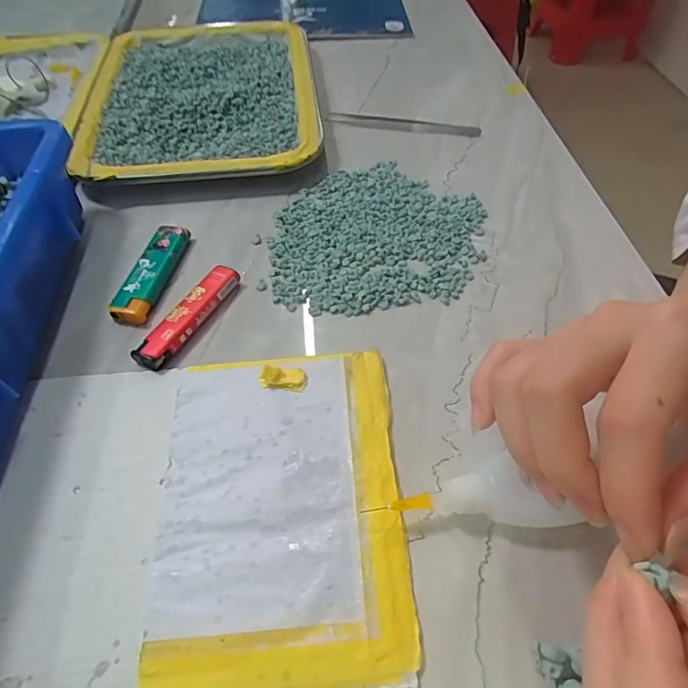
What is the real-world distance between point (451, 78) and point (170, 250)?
352 mm

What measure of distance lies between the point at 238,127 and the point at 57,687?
1.264 ft

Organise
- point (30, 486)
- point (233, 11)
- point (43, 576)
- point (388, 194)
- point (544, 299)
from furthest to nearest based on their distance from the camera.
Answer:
point (233, 11)
point (388, 194)
point (544, 299)
point (30, 486)
point (43, 576)

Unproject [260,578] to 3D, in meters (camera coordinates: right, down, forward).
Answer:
(-0.035, 0.098, 0.205)

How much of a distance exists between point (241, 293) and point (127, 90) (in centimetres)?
26.9

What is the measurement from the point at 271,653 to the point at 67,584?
0.299ft

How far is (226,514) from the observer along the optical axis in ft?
0.72

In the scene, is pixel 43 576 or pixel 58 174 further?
pixel 58 174

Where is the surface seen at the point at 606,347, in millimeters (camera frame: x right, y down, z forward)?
(85, 1, 157)

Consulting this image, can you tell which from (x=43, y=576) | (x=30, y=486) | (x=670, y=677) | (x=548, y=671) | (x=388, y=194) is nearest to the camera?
(x=670, y=677)

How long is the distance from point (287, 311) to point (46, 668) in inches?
7.79

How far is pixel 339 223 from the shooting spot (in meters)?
0.34

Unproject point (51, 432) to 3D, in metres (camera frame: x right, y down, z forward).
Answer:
(-0.149, 0.045, 0.251)

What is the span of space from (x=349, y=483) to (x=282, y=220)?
0.20 metres

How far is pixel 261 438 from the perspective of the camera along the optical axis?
0.24 metres

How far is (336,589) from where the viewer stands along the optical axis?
20.2 centimetres

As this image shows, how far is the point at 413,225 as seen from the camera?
342 mm

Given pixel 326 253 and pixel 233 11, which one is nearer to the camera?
pixel 326 253

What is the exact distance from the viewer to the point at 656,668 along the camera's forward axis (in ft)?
0.40

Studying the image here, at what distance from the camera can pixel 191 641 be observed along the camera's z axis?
19.1 centimetres

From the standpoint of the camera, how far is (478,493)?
21.3 centimetres

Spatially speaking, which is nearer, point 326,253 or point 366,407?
point 366,407

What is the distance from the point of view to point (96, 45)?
519 mm
